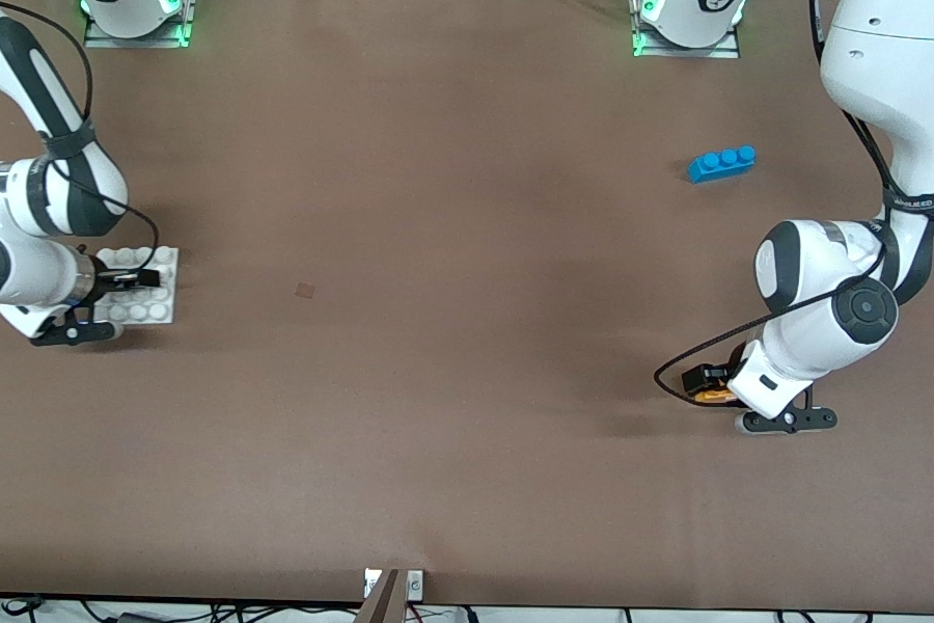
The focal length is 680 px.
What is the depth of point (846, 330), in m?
0.694
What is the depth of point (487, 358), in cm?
107.4
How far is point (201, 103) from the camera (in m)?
1.224
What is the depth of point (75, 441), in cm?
103.2
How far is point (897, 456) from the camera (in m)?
1.024
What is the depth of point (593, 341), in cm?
108.4
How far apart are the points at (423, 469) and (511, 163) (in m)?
0.541
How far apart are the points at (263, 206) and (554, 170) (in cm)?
50.9
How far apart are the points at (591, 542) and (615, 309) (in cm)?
36.0
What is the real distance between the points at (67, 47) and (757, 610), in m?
1.475
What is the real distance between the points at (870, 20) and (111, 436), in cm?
108.6
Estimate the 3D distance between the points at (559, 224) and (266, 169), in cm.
51.7
